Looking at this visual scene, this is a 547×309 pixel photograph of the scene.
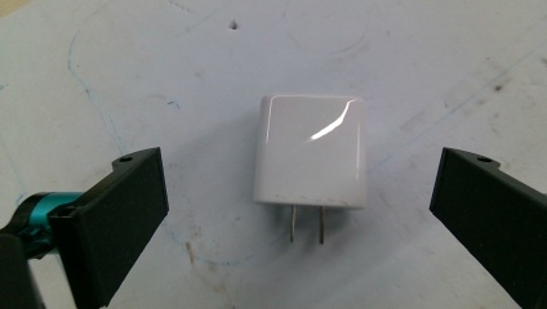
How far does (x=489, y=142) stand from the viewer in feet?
0.468

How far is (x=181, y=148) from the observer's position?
0.149 meters

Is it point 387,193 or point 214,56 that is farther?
point 214,56

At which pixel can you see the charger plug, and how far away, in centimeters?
[310,151], 11.6 centimeters

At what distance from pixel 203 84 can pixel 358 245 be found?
118 mm

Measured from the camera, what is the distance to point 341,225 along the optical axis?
136 millimetres

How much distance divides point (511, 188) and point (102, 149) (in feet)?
0.567

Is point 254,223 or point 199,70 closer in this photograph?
point 254,223

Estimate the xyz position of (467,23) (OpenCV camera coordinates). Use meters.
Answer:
(0.111, -0.075, 0.160)

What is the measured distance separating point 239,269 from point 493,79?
0.167 metres

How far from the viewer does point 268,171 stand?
11.6 cm

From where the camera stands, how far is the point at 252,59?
0.160 meters

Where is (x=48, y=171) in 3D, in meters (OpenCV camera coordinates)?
(-0.121, 0.009, 0.149)

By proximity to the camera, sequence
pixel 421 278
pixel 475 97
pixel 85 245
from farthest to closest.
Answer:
pixel 475 97 > pixel 421 278 > pixel 85 245

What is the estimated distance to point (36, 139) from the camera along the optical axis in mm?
154

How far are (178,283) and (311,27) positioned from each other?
0.510ft

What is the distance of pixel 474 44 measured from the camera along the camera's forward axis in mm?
156

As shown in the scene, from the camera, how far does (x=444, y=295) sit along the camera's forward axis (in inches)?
4.98
